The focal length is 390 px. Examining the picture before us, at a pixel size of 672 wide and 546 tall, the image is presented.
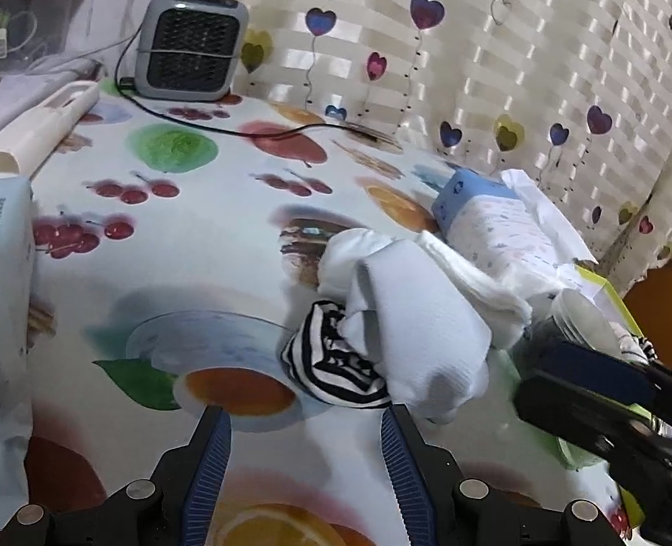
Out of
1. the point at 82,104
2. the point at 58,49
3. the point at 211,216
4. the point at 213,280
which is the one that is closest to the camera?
the point at 213,280

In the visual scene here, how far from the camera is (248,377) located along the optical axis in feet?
0.58

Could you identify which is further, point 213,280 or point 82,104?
point 82,104

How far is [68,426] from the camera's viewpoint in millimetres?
124

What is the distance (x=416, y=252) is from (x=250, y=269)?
0.356 feet

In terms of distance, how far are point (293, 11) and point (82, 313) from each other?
0.52m

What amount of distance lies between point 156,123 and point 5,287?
29.2 centimetres

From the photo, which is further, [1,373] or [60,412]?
[60,412]

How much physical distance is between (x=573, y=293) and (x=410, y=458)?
0.779 ft

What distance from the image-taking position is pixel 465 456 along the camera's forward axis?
0.618ft

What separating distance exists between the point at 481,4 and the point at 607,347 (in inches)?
22.54

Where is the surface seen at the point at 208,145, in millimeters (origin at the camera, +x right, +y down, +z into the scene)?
(-117, -122, 337)

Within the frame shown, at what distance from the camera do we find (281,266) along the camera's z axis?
0.804ft

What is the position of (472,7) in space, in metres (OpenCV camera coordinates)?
(0.236, -0.450, 0.511)

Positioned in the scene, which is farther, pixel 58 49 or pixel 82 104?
pixel 58 49

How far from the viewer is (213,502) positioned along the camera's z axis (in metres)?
0.08

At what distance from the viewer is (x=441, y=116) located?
66.2cm

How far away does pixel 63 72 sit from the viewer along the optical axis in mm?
407

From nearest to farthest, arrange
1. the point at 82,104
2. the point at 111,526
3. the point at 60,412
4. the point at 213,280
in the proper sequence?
the point at 111,526 < the point at 60,412 < the point at 213,280 < the point at 82,104

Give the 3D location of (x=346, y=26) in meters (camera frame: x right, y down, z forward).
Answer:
(0.024, -0.381, 0.513)

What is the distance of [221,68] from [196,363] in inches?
14.23

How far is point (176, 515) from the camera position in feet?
0.21

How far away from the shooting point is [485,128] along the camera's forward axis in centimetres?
68.7
